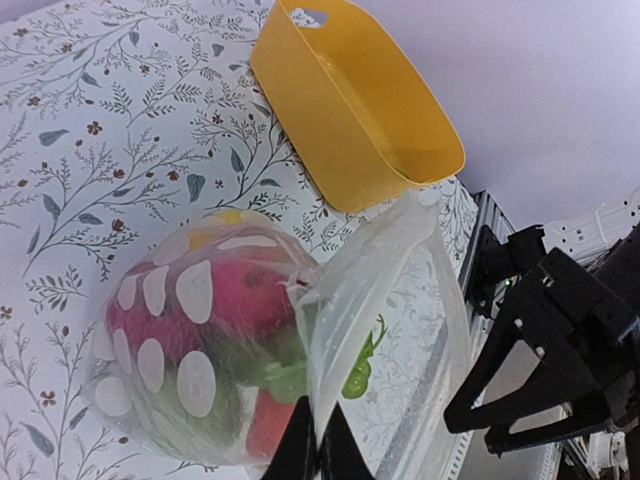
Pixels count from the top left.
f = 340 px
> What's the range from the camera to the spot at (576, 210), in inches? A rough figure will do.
25
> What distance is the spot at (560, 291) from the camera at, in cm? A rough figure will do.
13
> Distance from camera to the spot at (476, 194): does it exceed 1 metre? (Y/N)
N
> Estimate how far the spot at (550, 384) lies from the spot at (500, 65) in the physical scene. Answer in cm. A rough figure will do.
61
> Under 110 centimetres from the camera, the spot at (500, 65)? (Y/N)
Y
